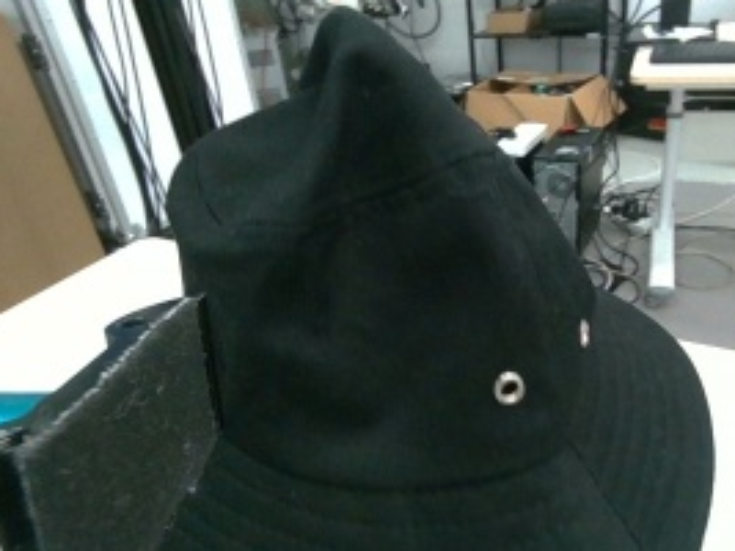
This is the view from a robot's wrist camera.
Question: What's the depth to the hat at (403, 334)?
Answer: I'd estimate 16.7 centimetres.

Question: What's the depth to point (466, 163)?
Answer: I'd estimate 15.2 centimetres.

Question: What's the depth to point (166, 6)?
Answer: I'd estimate 137.4 centimetres.

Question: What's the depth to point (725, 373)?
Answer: I'd estimate 44.8 centimetres.

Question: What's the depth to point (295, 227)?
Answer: I'd estimate 16.0 centimetres.

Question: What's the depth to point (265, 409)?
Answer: I'd estimate 18.6 centimetres.

